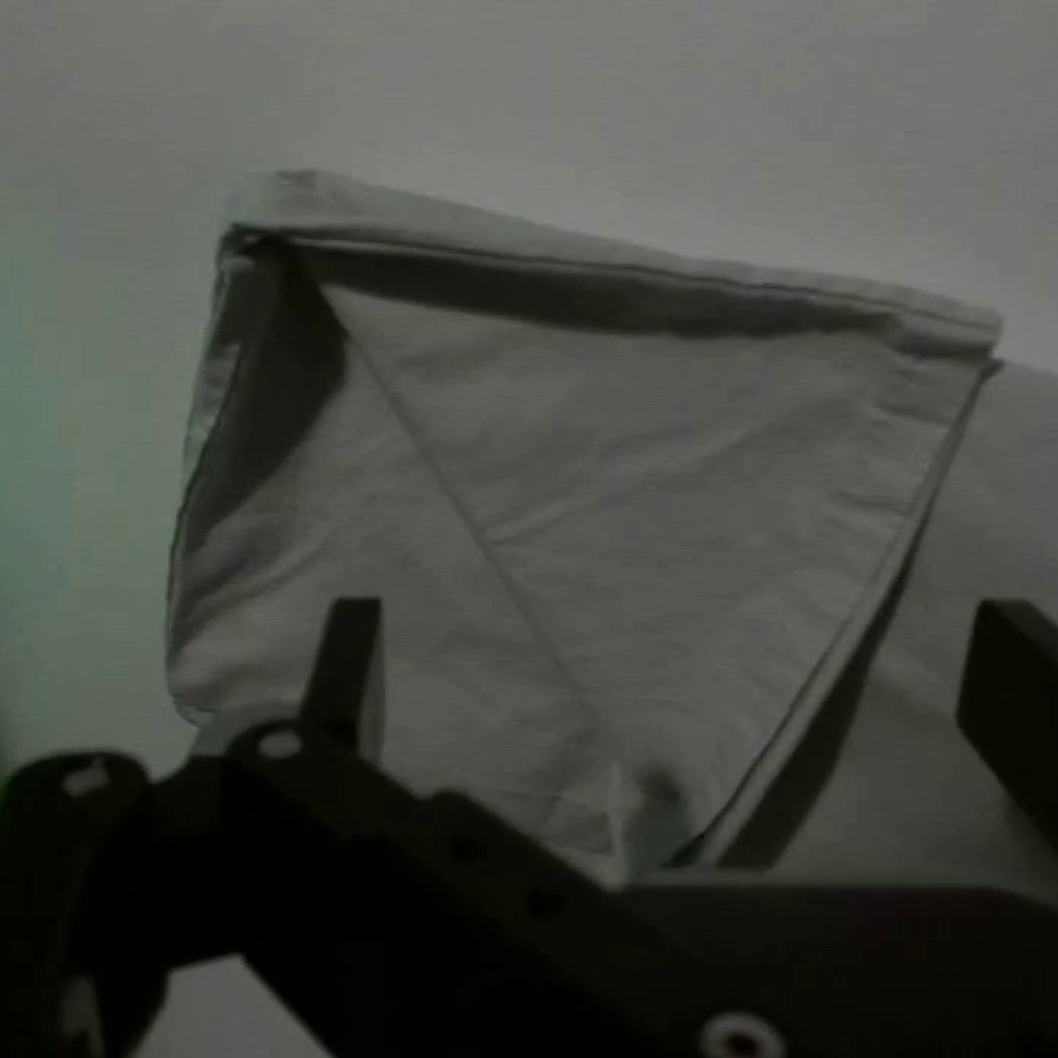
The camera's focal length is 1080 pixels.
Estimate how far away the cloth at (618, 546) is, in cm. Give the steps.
True size ≈ 18.3 cm
Opposite edges: (186, 462), (884, 599)
Apparent size = √((884 − 186)² + (599 − 462)²) = 711 px
Depth = focal length × true size ÷ apparent size = 1080 × 18.3 ÷ 711 = 27.8 cm
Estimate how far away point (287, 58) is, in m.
0.282
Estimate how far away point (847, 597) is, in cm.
24.8
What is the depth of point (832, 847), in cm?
25.6
